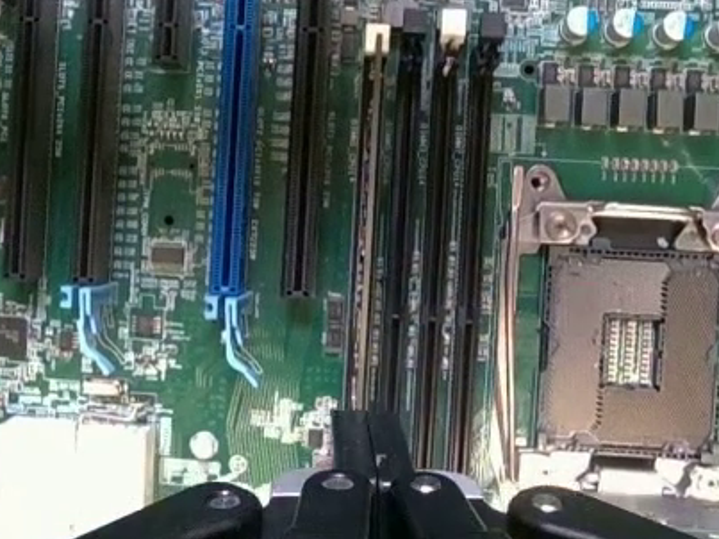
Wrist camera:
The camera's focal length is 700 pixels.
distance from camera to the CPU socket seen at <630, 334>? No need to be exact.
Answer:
The CPU socket seen at <630, 334> sits about 20 cm away.
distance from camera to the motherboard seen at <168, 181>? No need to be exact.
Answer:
The motherboard seen at <168, 181> sits about 21 cm away.
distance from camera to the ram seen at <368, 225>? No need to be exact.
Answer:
The ram seen at <368, 225> sits about 20 cm away.
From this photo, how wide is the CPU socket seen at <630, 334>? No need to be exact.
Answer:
It measures about 5 cm.
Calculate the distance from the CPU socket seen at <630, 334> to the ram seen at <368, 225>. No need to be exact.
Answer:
approx 8 cm
